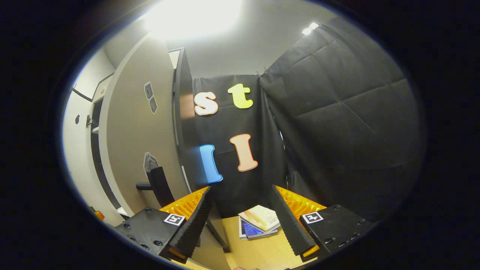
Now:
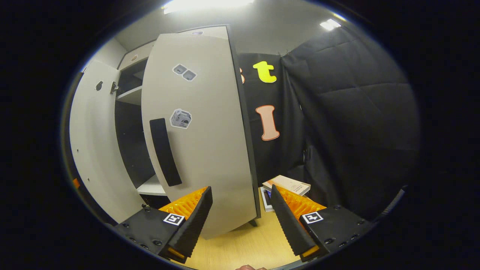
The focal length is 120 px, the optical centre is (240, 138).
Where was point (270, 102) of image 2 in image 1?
[246, 130]
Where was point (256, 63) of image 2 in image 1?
[231, 87]
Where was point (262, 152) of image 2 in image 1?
[239, 184]
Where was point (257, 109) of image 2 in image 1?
[231, 139]
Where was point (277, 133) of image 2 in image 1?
[255, 163]
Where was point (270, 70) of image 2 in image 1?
[246, 93]
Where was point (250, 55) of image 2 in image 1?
[226, 77]
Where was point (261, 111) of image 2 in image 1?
[236, 140]
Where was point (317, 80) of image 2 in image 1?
[295, 99]
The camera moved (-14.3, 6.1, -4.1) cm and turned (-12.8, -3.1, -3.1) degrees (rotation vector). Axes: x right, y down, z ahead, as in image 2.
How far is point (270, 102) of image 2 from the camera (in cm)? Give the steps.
Match in image 1: (246, 130)
Lens distortion: too large to triangulate
Depth by eye: about 90.7 cm
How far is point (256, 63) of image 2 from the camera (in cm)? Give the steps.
Match in image 1: (231, 87)
Lens distortion: too large to triangulate
Depth by eye: about 91.9 cm
